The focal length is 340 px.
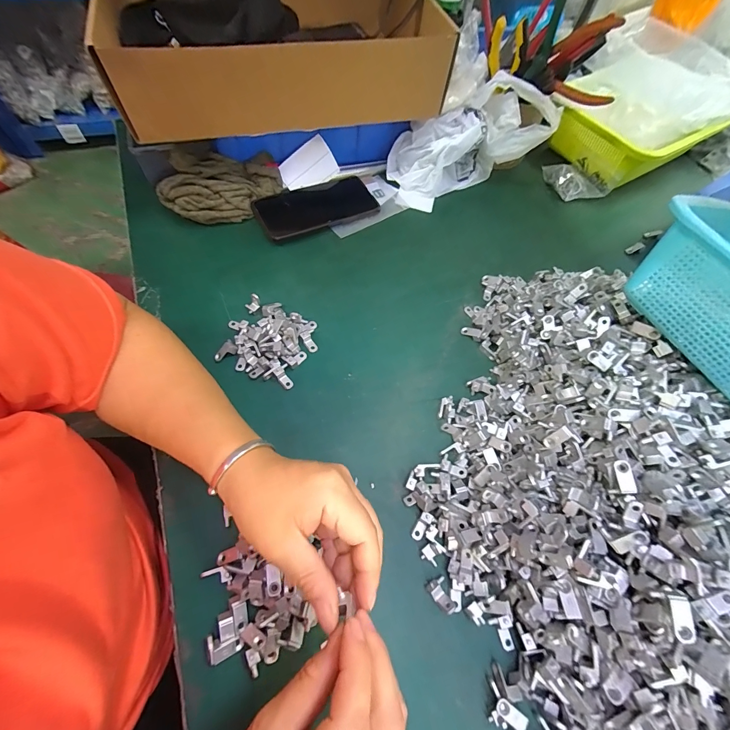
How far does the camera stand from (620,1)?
65.27 inches

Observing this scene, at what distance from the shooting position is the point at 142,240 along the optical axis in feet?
1.456

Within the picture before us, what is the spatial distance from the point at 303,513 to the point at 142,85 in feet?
1.501

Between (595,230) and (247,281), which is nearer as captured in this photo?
(247,281)

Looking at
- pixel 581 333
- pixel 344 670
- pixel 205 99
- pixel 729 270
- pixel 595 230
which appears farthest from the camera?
pixel 595 230

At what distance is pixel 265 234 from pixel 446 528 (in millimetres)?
403

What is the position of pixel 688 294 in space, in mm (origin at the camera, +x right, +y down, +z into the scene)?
(244, -53, 260)

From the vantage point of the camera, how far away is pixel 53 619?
201 millimetres

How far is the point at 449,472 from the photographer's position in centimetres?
31.7

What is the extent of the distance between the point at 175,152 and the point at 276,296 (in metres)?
0.247

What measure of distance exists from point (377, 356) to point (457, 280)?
15.3 centimetres

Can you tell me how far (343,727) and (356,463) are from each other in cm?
18.2

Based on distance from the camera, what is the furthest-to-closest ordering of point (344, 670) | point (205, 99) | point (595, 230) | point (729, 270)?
point (595, 230)
point (205, 99)
point (729, 270)
point (344, 670)

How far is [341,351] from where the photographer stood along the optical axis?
380mm

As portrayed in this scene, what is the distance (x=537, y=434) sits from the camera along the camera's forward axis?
0.308 m

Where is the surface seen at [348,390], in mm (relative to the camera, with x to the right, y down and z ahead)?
(-17, 26, 356)

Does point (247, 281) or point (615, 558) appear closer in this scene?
point (615, 558)

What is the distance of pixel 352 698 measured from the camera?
0.159 meters

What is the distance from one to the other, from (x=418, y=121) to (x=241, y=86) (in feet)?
0.735

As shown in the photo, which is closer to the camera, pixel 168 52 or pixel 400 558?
pixel 400 558

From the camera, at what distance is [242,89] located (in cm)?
38.2

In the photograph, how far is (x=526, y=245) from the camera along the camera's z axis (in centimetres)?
47.1

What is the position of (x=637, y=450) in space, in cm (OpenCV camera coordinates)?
(20.1, 6.3, 25.3)
